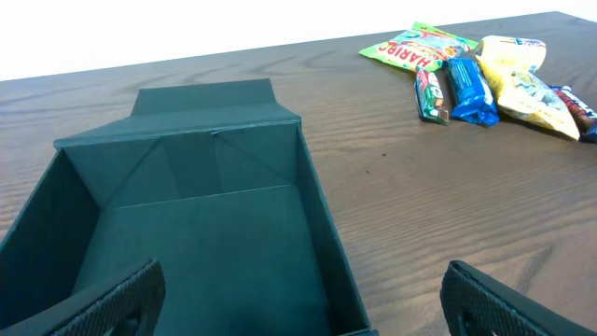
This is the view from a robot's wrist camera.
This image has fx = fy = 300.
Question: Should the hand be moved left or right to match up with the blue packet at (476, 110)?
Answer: right

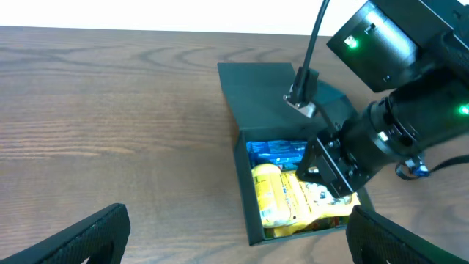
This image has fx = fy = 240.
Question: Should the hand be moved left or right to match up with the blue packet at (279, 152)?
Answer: right

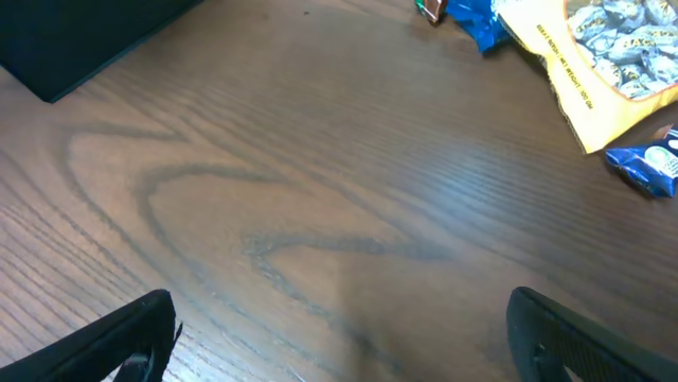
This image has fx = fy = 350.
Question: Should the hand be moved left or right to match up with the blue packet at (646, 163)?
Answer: right

